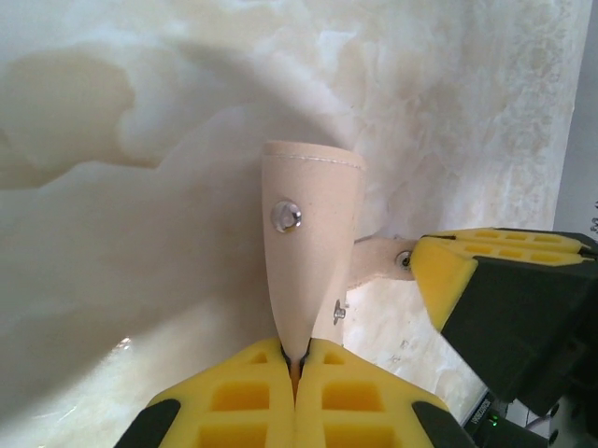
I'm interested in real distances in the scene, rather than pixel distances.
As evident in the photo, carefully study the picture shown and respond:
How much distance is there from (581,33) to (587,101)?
115 millimetres

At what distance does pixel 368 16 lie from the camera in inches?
5.71

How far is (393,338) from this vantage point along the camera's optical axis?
0.692 ft

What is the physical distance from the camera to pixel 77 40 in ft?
0.254

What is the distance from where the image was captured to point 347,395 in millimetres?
71

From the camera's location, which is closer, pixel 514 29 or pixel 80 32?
pixel 80 32

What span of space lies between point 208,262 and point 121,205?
0.031 m

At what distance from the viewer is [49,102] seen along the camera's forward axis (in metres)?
0.076

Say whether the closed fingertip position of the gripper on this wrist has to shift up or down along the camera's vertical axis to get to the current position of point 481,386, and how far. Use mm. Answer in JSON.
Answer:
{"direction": "down", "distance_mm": 133}

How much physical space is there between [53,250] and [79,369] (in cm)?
3.1

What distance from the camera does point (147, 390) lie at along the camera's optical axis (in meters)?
0.104

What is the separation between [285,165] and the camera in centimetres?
7.8

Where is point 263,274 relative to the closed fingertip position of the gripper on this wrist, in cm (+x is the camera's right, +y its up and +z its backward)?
(-1.1, 1.8, -3.5)

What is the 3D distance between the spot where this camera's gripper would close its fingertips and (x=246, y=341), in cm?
3.9

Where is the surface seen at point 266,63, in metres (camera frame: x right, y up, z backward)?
(-0.008, 0.051, -0.114)

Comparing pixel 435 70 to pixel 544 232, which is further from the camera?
pixel 435 70

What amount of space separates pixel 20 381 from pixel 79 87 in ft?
0.219

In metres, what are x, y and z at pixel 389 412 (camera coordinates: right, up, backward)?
(0.016, -0.030, -0.060)

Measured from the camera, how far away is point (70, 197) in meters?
0.082

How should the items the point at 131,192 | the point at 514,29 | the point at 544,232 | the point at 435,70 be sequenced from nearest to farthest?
the point at 131,192, the point at 544,232, the point at 435,70, the point at 514,29

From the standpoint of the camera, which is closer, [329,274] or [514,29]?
[329,274]

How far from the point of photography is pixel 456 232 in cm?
17.4

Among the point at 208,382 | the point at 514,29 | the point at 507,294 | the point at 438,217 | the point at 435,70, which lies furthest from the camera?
the point at 514,29

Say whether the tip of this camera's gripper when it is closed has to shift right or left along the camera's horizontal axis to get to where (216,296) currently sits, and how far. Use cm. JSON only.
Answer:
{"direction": "left", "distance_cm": 2.5}

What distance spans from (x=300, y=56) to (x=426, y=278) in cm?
10.4

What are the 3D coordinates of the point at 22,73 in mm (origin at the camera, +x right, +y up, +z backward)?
(-54, 31, -72)

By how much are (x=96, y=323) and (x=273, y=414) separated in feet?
0.185
